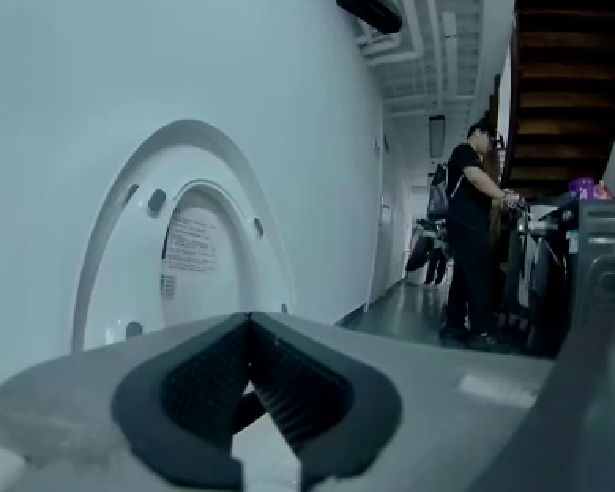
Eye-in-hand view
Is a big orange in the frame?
no

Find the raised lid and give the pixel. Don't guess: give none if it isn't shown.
190,257

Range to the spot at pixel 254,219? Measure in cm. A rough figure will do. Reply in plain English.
It's 46 centimetres away.

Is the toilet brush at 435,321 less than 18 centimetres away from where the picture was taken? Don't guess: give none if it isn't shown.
none

